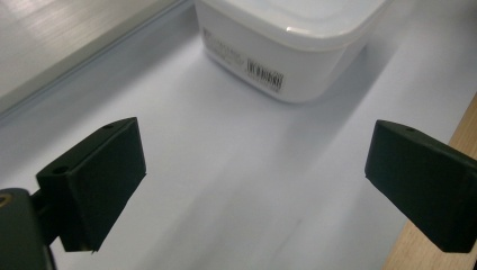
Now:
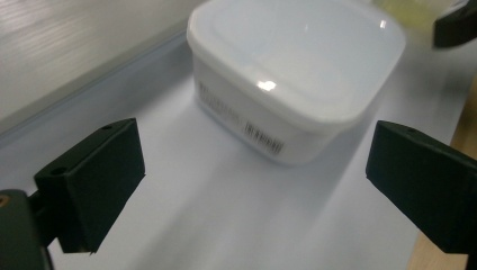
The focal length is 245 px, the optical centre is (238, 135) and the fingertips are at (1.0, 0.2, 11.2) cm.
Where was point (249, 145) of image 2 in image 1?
[253, 86]
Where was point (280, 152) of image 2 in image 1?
[282, 86]
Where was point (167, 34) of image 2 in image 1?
out of view
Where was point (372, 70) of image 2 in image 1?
out of view
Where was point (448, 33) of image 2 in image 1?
out of view
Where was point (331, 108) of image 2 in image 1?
[327, 26]
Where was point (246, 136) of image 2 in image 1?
[249, 76]
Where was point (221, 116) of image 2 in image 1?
[225, 60]
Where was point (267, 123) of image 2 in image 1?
[265, 55]
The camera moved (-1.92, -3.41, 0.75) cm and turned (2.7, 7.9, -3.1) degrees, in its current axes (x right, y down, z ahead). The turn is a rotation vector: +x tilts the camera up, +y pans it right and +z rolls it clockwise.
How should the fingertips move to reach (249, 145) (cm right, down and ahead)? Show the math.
Same point in image 1: (253, 86)
Lens distortion: small
Without the rotation = (253, 86) rotated by (-2.7, -7.9, 3.1) degrees = (221, 98)
Shift in y = 98 - 145 = -47 px
Pixels from centre = 98 - 135 = -37 px
Depth = (focal length × move down - pixels from centre × move ahead) / shift = (245 × (-3.41) - (-37) × 0.75) / (-47) = (-835.45 - (-27.75)) / (-47) = -807.7 / (-47) = 17.2 cm
Right of the camera = (x - centre x) × depth / focal length = (249 - 238) × 17.2 / 245 = 0.8 cm
Down from the camera = (y - centre y) × depth / focal length = (145 - 135) × 17.2 / 245 = 0.7 cm
From the fingertips = (right, down, depth) - fingertips = (0.8, 0.7, 17.2) - (1.0, 0.2, 11.2) = (-0.2, 0.5, 6.0) cm
If I closed now, would that point be between the fingertips? no
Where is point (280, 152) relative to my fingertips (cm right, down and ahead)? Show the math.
Same point in image 1: (282, 86)
Lens distortion: small
Without the rotation = (282, 86) rotated by (-2.7, -7.9, 3.1) degrees = (250, 100)
Shift in y = 100 - 152 = -52 px
Pixels from centre = 100 - 135 = -35 px
Depth = (focal length × move down - pixels from centre × move ahead) / shift = (245 × (-3.41) - (-35) × 0.75) / (-52) = (-835.45 - (-26.25)) / (-52) = -809.2 / (-52) = 15.6 cm
Right of the camera = (x - centre x) × depth / focal length = (280 - 238) × 15.6 / 245 = 2.7 cm
Down from the camera = (y - centre y) × depth / focal length = (152 - 135) × 15.6 / 245 = 1.1 cm
From the fingertips = (right, down, depth) - fingertips = (2.7, 1.1, 15.6) - (1.0, 0.2, 11.2) = (1.7, 0.9, 4.4) cm
If I closed now, would that point be between the fingertips? no
